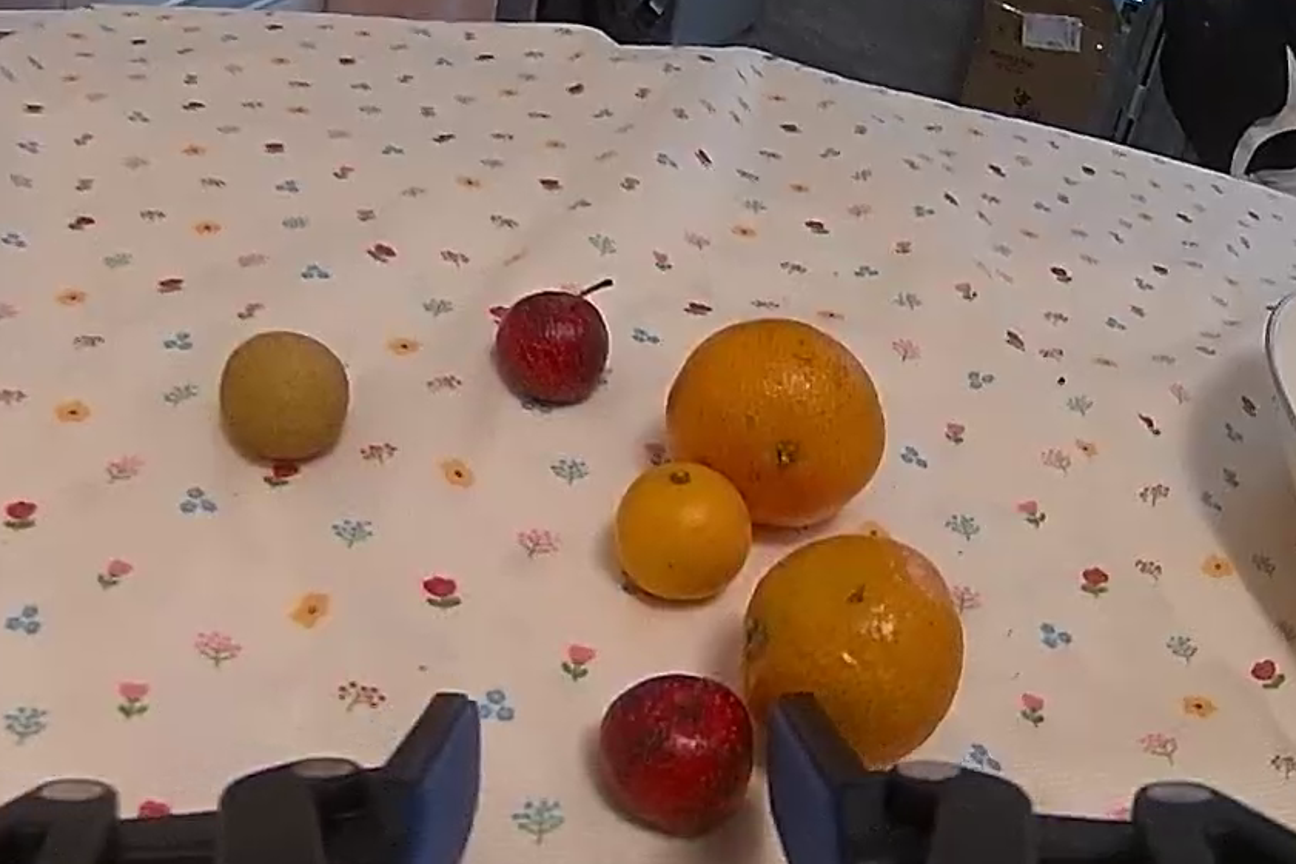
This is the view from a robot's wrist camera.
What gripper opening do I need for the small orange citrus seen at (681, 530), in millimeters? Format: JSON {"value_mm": 26}
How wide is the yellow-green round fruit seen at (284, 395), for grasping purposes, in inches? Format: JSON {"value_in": 1.1}
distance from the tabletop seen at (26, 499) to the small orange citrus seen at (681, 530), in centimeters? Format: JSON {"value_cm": 12.9}
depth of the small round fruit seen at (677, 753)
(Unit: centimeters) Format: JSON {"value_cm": 17.0}
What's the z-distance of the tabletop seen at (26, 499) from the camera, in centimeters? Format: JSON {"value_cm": 20.6}
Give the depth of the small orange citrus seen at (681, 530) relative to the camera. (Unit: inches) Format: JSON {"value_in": 8.2}
